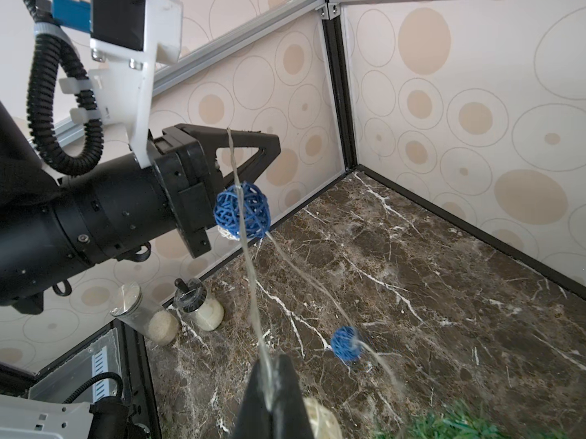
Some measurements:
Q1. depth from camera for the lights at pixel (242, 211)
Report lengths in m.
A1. 0.202 m or so.

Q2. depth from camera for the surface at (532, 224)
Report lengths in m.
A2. 0.533 m or so.

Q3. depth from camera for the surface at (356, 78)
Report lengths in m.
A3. 0.683 m or so.

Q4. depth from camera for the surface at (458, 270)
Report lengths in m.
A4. 0.557 m or so.

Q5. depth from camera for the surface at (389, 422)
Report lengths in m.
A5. 0.432 m or so.

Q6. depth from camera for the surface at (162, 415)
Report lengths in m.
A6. 0.509 m or so.

